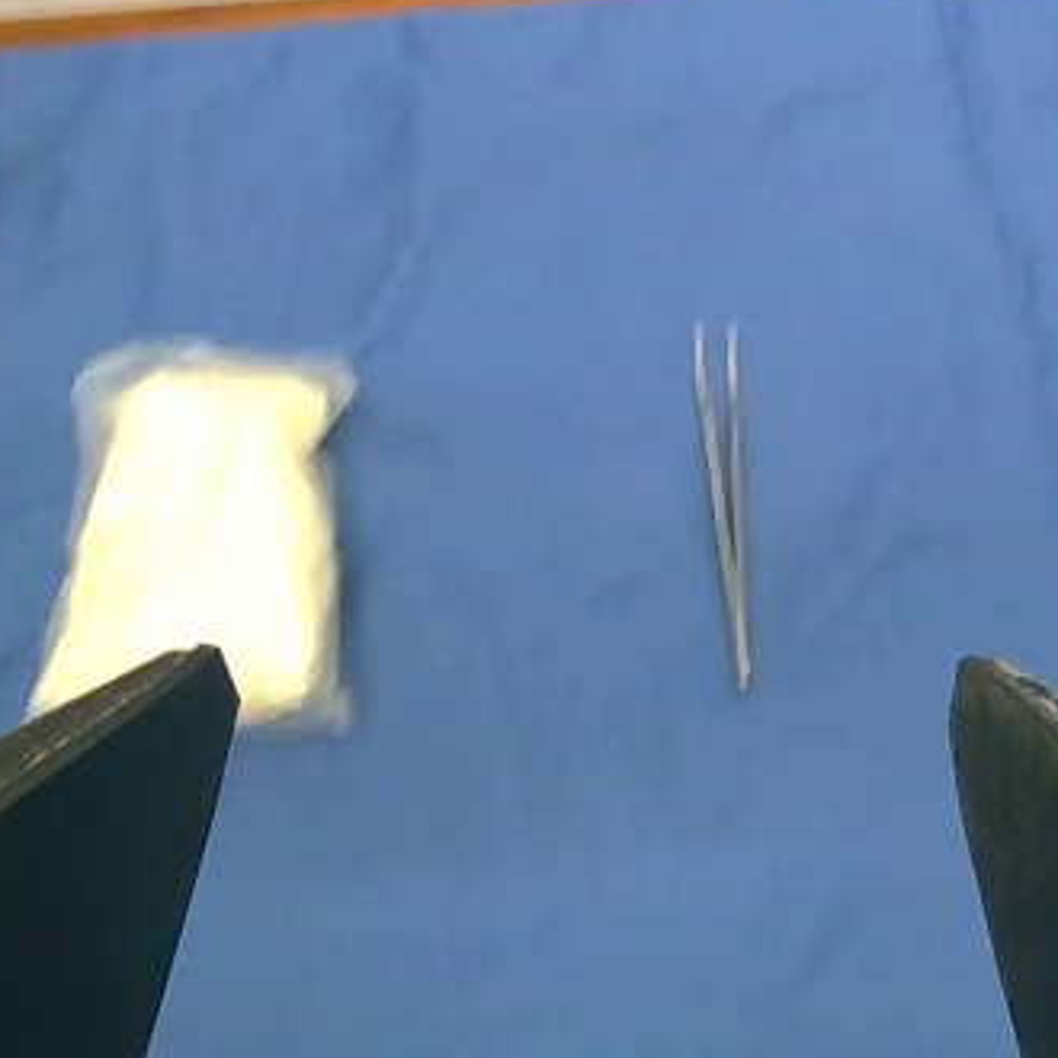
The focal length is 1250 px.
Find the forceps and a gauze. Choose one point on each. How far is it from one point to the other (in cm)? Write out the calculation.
Forceps: at (726, 501), depth ≈ 39.1 cm
Gauze: at (203, 540), depth ≈ 35.8 cm
Difference across the image ≈ 15.2 cm
Depth difference = 39.1 - 35.8 = 3.3 cm
Straight-line distance = sqrt(difference across the image^2 + depth difference^2) = sqrt(15.2^2 + 3.3^2) = 15.6 cm
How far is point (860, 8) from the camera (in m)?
0.467
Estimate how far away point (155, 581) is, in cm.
35.3
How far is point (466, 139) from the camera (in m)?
0.444
